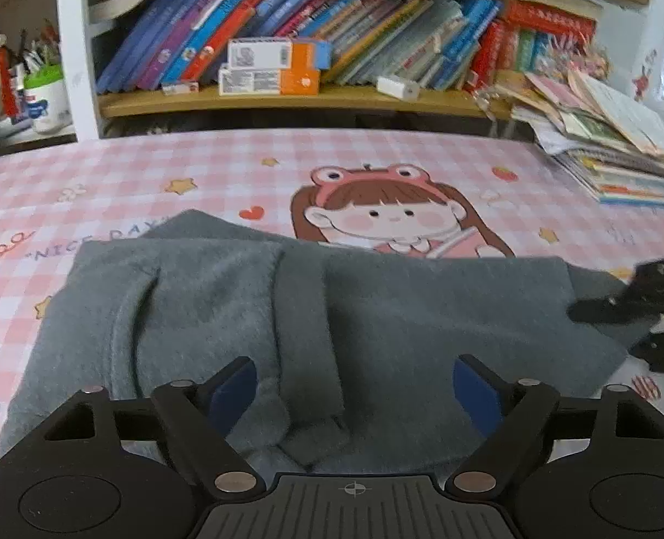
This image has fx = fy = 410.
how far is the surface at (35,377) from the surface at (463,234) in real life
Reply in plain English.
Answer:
Between the surface at (463,234) and the surface at (35,377), the distance is 0.363 metres.
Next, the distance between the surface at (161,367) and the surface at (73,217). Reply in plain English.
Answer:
Taking depth into account, the surface at (161,367) and the surface at (73,217) are 0.286 metres apart.
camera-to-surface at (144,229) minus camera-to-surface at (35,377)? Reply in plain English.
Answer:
With the surface at (35,377) set to zero depth, the surface at (144,229) sits at 0.191 metres.
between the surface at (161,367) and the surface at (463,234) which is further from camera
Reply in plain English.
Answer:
In terms of distance to the camera, between the surface at (161,367) and the surface at (463,234) the larger belongs to the surface at (463,234).
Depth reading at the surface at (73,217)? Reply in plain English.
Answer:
Seen from the camera, the surface at (73,217) lies at a depth of 0.364 metres.
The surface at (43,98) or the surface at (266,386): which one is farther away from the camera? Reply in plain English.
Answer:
Of the pair the surface at (43,98) and the surface at (266,386), the one farther out is the surface at (43,98).
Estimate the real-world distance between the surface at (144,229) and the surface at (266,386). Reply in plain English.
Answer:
In the real scene, the surface at (144,229) and the surface at (266,386) are separated by 0.241 metres, point to point.
